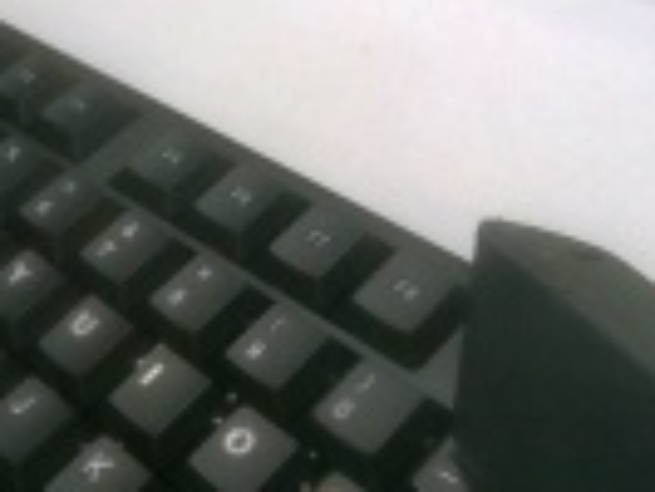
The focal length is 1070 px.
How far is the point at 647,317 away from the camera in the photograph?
7.6 centimetres

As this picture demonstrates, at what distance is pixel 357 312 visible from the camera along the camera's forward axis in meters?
0.188

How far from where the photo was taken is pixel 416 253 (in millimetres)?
198

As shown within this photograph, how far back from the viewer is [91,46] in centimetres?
28.1

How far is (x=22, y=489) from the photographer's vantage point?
0.171 m

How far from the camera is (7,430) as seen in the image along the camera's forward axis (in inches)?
6.90

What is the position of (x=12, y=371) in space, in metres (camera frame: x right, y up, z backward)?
(-0.056, -0.023, -0.185)

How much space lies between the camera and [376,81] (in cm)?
26.3

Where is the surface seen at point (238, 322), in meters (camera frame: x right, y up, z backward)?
(-0.016, -0.013, -0.191)

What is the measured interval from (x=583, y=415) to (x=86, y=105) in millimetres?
170

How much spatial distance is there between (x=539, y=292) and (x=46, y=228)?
5.60 inches

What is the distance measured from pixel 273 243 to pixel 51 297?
42 millimetres

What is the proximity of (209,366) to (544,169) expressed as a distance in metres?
0.091

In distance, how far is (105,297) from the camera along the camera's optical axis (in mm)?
197

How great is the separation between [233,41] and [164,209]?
81 mm

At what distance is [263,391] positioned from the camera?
179mm

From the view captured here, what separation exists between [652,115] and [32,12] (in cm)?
16.1

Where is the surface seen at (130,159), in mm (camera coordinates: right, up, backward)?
(-40, 17, -215)
